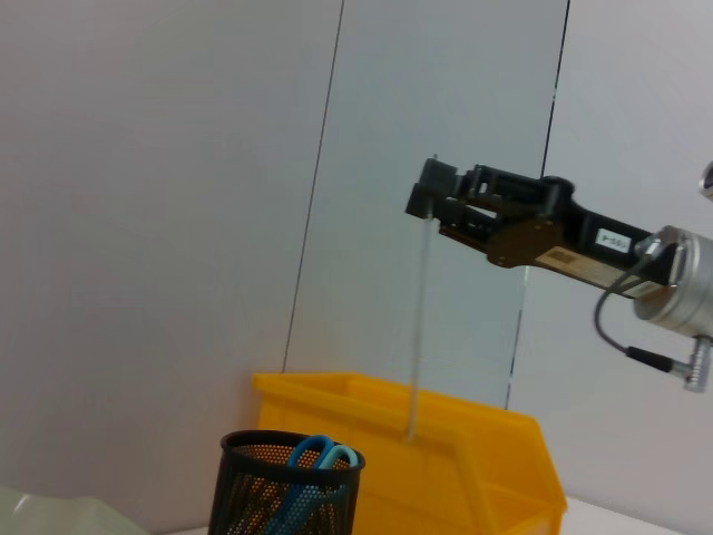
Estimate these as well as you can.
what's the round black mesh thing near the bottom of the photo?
it's a mesh pen holder, the cup-shaped kind you'd keep on a desk.
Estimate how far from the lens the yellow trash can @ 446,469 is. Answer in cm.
about 44.6 cm
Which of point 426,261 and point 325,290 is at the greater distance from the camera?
point 426,261
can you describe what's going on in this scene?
a robot arm reaches in from the right, with its gripper holding a thin, pale stick that hangs down. below it are a yellow plastic bin and a black mesh cup with blue-handled scissors in it. plain pale panels fill the background.
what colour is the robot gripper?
the gripper is black.
